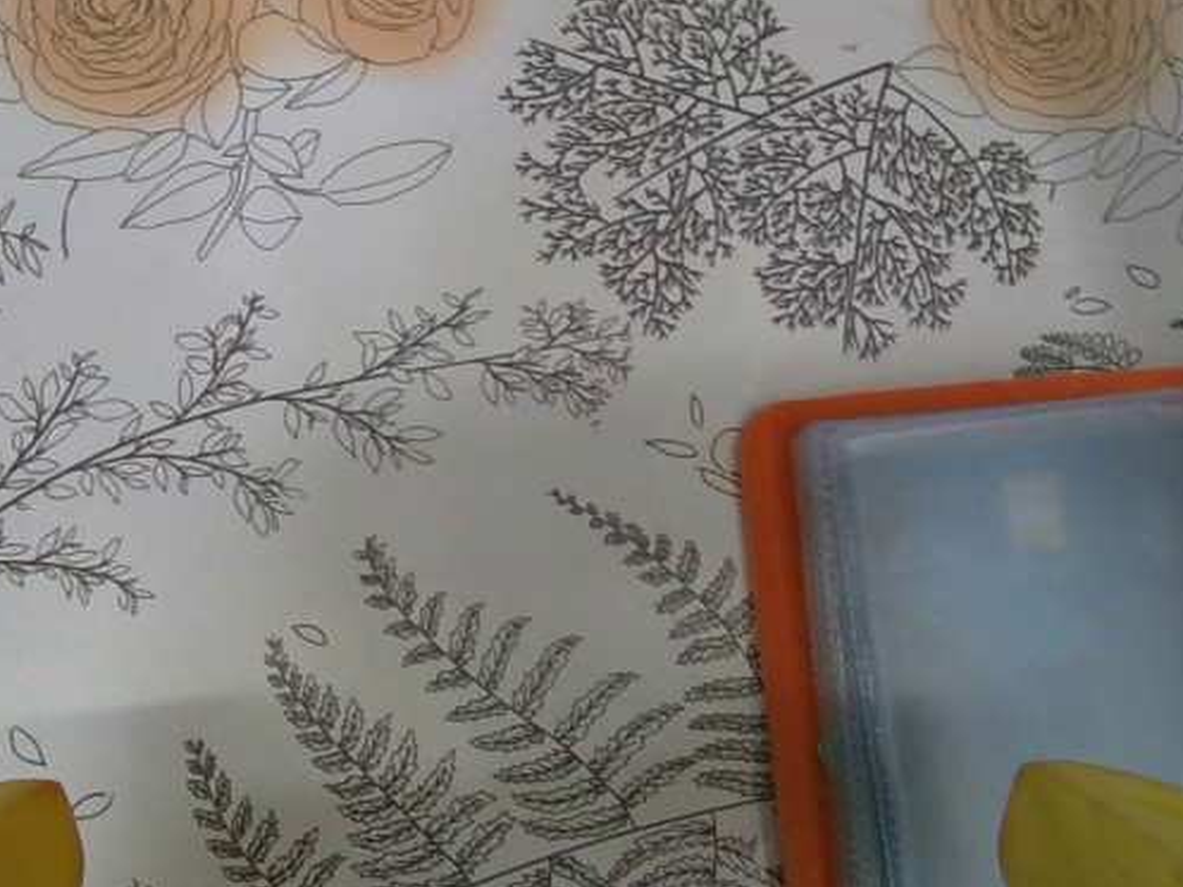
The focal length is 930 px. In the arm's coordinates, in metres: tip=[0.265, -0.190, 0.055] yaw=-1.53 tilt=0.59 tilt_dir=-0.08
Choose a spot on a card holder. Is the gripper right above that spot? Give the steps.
Card holder: at (1033, 578)
Where the gripper would land: (514, 754)
Gap right in the image ≈ 0.073 m
Gap up in the image ≈ 0.023 m
Image right, in the arm's axes = (cos(yaw), sin(yaw)) = (cos(-1.53), sin(-1.53)) = (0.041, -0.999)
Image up, in the arm's axes = (-sin(yaw), cos(yaw)) = (0.999, 0.041)
Move = gap right × image right + gap up × image up = 0.073 × (0.041, -0.999) + 0.023 × (0.999, 0.041) = (0.026, -0.072) m
New position = tip + move = (0.265, -0.190) + (0.026, -0.072) = (0.291, -0.262) m
Distance to move = √(0.026² + (-0.072)²) = 0.077 m
Lined up (within 0.02 m)? 0.077 ≥ 0.02, so no
